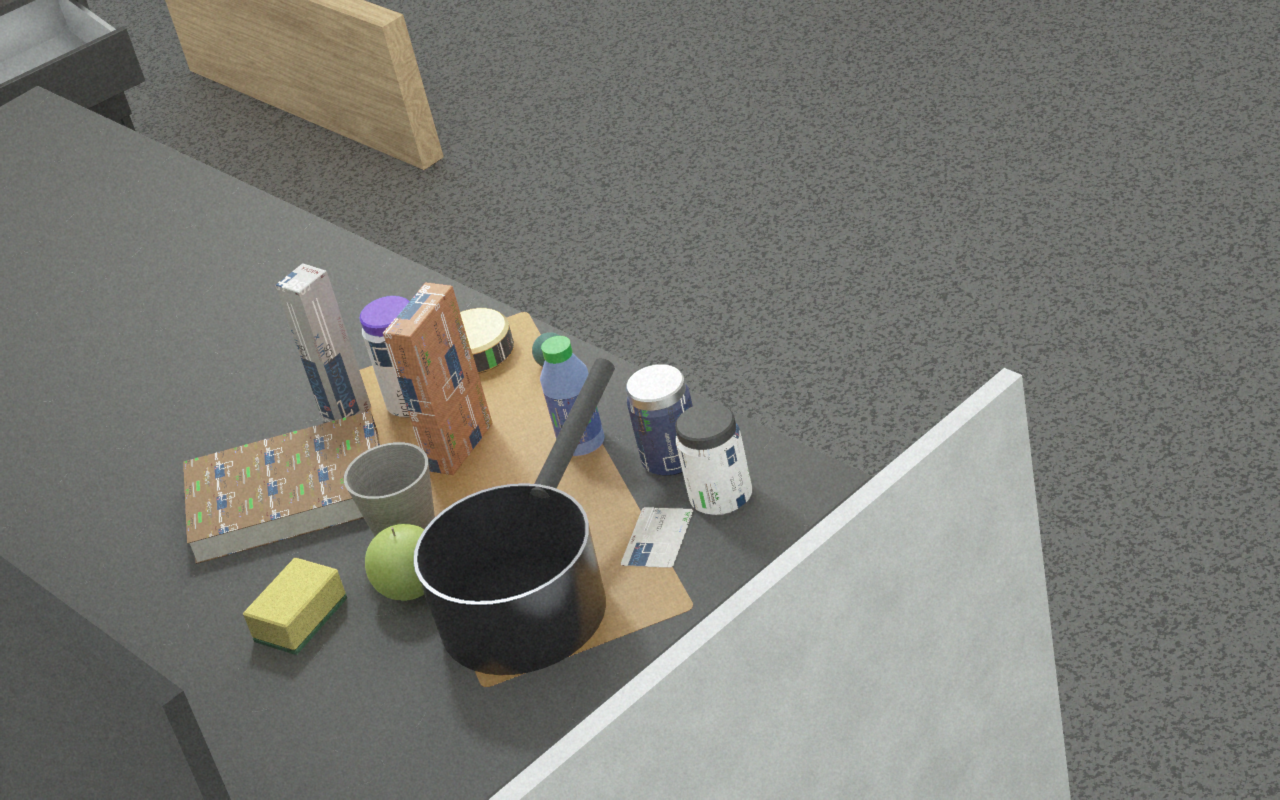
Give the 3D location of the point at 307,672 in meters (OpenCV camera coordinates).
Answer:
(-0.322, 0.264, 2.240)

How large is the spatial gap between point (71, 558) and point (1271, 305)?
184.6cm

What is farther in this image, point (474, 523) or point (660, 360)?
point (660, 360)

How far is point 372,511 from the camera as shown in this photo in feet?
7.58

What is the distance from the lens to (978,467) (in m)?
2.06

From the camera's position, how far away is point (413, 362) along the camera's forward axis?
2351 millimetres

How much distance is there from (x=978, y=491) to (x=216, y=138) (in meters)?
2.69

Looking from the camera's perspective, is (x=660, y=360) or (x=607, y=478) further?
(x=660, y=360)

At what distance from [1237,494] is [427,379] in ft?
4.19

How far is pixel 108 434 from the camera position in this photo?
2.62 m

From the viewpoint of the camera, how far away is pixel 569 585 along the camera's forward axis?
214.8cm

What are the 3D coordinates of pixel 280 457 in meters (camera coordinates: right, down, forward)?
(-0.385, 0.062, 2.473)

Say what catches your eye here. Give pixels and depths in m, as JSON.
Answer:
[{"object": "jar", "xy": [713, 459], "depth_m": 2.257}, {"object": "box", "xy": [323, 343], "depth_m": 2.478}]

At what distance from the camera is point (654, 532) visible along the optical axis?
230.3 centimetres

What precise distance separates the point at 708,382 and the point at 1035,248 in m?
0.57

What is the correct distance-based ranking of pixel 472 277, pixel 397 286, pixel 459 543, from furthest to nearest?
pixel 472 277 → pixel 397 286 → pixel 459 543

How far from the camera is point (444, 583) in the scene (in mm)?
2261

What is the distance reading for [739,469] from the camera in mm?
2281
